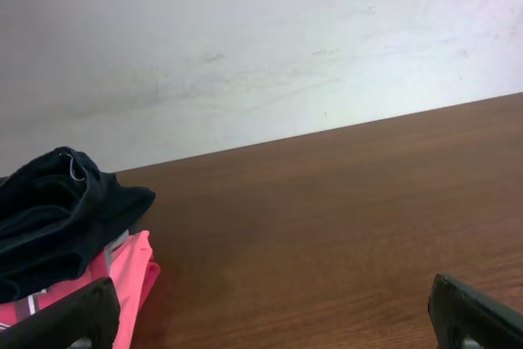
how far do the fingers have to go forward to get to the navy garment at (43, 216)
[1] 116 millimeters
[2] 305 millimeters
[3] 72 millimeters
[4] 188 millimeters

1

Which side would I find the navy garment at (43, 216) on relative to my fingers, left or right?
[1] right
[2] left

2

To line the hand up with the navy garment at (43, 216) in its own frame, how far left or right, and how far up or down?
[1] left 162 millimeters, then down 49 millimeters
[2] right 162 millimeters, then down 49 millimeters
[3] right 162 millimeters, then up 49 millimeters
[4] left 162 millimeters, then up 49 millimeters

1

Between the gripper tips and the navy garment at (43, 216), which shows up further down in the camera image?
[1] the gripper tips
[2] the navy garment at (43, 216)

1

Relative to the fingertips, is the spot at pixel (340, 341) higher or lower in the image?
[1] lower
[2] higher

1

